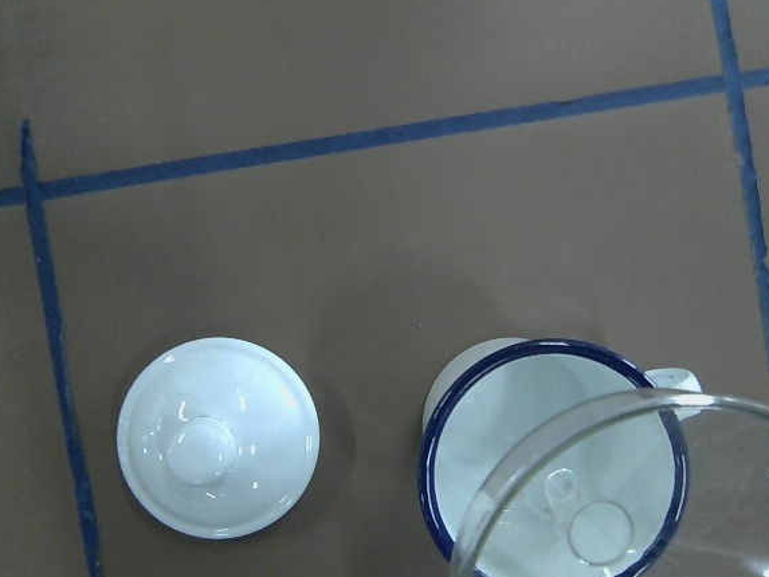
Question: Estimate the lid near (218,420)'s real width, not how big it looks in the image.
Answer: about 10.5 centimeters

